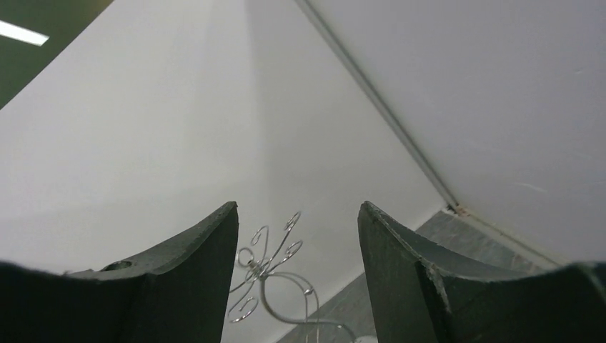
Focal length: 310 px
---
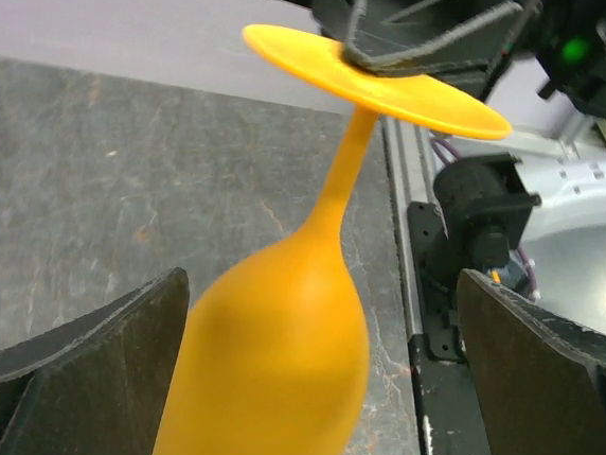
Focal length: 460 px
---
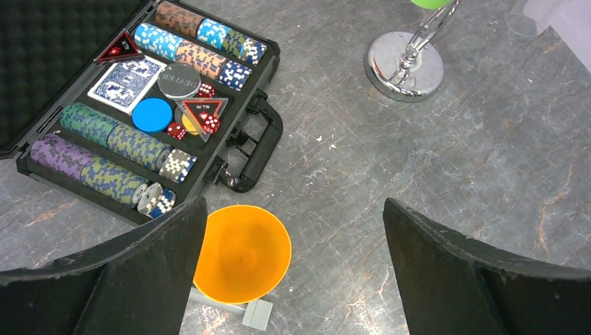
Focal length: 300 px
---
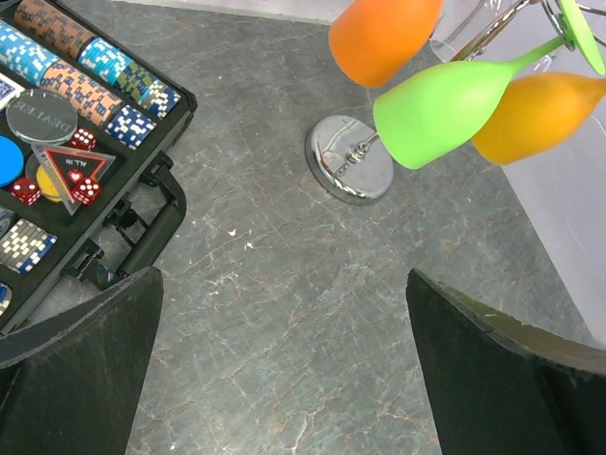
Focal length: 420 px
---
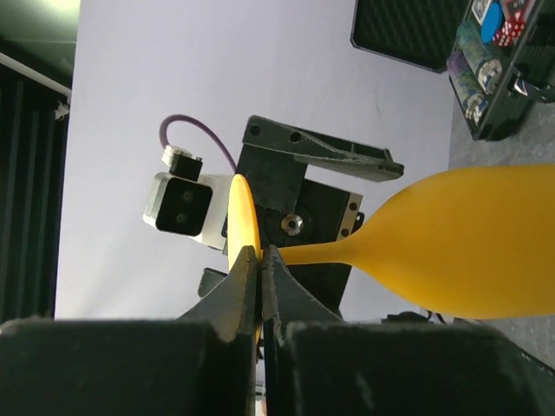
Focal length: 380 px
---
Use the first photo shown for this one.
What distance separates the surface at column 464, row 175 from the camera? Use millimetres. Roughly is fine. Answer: 688
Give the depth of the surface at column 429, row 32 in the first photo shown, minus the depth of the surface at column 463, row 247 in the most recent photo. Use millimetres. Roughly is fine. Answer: 262
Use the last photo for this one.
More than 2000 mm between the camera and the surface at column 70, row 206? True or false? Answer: false
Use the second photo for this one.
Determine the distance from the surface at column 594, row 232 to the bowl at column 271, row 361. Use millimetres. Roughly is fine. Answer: 592
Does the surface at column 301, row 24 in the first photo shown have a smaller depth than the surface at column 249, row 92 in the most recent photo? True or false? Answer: true
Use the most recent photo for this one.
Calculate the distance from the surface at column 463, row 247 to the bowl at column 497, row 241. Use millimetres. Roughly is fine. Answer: 13
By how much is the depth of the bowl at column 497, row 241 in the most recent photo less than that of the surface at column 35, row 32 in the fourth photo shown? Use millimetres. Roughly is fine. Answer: 248
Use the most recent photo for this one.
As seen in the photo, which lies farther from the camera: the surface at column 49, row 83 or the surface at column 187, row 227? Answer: surface at column 49, row 83
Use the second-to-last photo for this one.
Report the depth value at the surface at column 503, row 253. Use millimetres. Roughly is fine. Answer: 724
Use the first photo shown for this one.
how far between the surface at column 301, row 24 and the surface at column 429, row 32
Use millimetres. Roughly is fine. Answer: 417
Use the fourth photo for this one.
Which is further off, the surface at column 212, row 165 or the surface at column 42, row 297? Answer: surface at column 212, row 165
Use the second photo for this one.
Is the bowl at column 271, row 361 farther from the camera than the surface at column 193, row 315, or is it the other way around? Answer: surface at column 193, row 315
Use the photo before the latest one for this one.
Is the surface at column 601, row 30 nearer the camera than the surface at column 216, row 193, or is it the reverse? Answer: surface at column 216, row 193
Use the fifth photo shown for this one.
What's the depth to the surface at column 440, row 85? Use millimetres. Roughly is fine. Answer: 877
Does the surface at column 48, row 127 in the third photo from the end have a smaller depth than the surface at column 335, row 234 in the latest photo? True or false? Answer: false
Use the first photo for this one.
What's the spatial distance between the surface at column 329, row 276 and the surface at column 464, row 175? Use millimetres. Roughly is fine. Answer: 462
